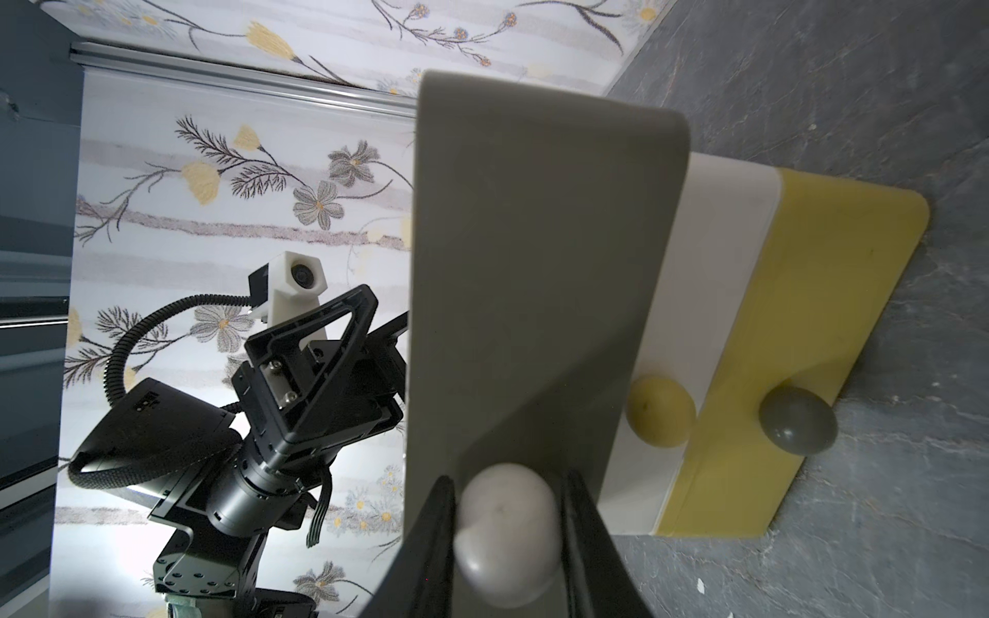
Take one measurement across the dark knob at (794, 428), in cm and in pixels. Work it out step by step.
Real size ≈ 2.8 cm
Edge pixels: (784, 449), (812, 393)
Size in pixels = √((812 − 784)² + (449 − 393)²) = 63 px
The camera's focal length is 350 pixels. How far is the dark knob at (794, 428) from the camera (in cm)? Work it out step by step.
Distance = focal length × real size ÷ size in pixels = 350 × 2.8 ÷ 63 = 15.6 cm
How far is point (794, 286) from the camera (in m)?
0.15
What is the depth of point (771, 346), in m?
0.16
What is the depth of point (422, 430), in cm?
9.2
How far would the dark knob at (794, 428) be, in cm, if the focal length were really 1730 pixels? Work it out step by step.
Distance = focal length × real size ÷ size in pixels = 1730 × 2.8 ÷ 63 = 76.9 cm
